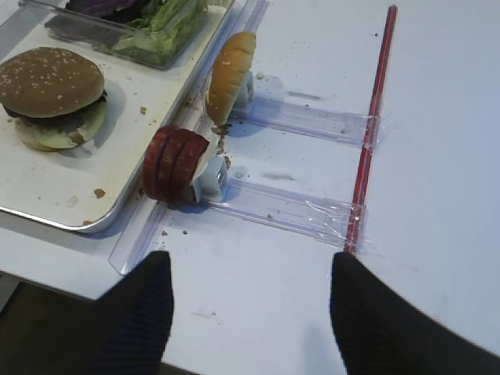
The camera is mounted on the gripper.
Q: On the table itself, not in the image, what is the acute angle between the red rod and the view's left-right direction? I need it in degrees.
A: 73
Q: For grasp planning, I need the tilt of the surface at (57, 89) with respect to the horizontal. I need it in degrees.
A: 21
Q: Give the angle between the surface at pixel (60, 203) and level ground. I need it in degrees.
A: 0
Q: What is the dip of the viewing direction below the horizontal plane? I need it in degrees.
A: 57
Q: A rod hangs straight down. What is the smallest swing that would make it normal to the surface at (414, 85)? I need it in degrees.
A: 0
